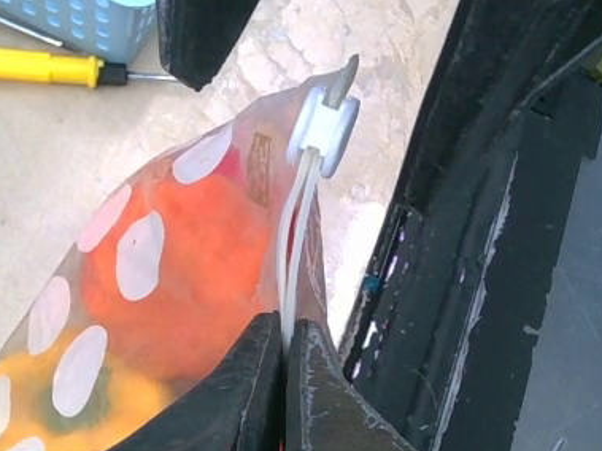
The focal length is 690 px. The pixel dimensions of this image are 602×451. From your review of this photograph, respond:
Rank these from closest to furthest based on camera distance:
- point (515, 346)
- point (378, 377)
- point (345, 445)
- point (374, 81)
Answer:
1. point (345, 445)
2. point (378, 377)
3. point (515, 346)
4. point (374, 81)

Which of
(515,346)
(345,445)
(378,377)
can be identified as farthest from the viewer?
(515,346)

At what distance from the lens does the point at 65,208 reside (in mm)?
391

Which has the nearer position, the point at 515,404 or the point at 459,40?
the point at 459,40

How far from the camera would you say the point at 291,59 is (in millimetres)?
461

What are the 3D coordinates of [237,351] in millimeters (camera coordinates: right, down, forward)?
(-11, 22, 120)

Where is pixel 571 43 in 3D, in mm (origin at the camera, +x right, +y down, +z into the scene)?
(44, -30, 110)

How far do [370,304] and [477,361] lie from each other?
0.253 ft

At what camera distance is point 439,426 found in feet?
1.35

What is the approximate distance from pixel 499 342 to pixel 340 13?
0.822 feet

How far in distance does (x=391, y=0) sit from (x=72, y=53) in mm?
229

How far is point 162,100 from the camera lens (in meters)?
0.43

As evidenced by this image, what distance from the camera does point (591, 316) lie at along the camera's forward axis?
0.46m

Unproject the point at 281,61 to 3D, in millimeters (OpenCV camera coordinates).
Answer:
(-12, -110, 458)

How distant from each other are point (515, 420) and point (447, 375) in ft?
0.17

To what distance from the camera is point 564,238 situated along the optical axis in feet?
1.56

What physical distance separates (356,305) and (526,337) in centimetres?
11.7

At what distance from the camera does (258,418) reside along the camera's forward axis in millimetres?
92

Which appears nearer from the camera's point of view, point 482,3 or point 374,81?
point 482,3

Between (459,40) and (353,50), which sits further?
(353,50)

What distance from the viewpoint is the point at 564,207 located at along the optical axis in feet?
1.58

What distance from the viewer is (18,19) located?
40.7cm

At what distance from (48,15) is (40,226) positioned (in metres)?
0.12
